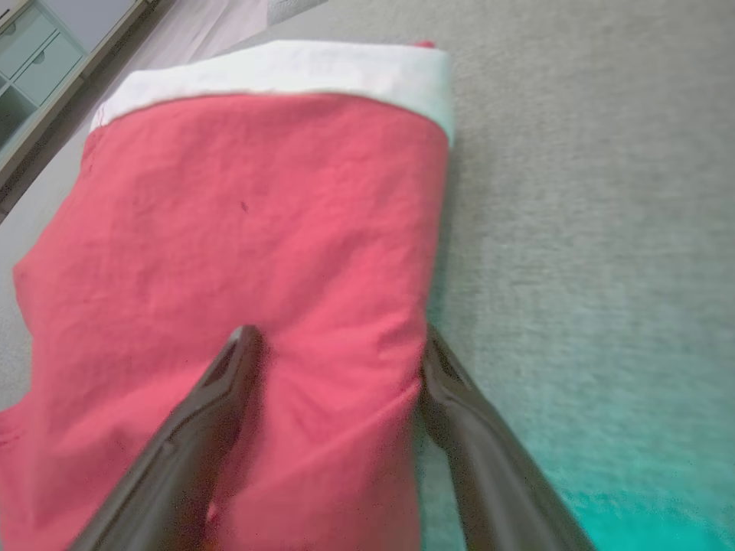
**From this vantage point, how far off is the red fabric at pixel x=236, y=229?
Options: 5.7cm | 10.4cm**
10.4cm

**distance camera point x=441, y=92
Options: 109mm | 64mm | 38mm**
109mm

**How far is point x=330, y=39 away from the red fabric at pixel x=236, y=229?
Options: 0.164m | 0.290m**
0.164m

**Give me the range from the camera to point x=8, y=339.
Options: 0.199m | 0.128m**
0.199m

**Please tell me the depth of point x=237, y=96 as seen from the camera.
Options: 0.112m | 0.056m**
0.112m

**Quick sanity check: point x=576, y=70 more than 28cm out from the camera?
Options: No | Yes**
No

